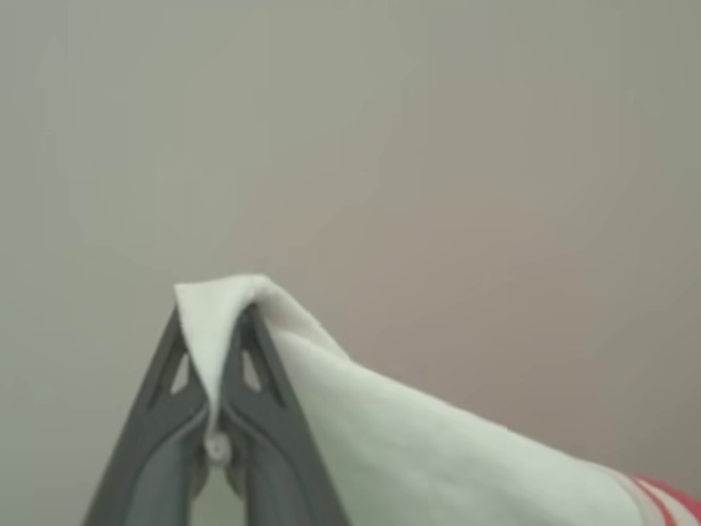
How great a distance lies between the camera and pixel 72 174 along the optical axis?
25.4 centimetres

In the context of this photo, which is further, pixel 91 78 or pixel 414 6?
pixel 414 6

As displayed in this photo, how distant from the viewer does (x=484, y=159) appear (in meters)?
0.326

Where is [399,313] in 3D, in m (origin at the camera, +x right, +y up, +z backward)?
(0.024, -0.026, -0.331)

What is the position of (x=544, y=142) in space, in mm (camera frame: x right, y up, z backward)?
(94, 60, -335)

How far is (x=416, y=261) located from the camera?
12.88 inches

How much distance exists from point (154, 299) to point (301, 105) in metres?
0.115

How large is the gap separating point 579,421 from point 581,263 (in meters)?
0.098

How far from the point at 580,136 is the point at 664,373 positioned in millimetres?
164

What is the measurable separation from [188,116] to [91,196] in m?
0.058

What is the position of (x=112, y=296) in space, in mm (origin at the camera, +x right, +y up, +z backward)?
(-112, -16, -274)

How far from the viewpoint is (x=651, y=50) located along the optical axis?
34.4cm

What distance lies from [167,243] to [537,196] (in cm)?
19.1

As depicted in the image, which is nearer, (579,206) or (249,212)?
(249,212)

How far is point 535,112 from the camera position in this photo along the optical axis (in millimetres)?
329

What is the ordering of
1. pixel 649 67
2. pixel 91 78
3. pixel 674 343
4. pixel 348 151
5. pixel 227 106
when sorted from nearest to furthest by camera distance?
pixel 91 78
pixel 227 106
pixel 348 151
pixel 649 67
pixel 674 343

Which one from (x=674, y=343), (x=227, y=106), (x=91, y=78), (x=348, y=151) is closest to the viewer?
(x=91, y=78)

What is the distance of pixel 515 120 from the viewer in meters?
0.326

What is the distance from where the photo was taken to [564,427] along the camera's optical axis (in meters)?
0.394

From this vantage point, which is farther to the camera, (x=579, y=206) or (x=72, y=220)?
(x=579, y=206)

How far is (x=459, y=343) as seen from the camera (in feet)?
1.145

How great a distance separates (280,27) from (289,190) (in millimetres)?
73

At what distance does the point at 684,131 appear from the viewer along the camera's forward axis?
0.373 m
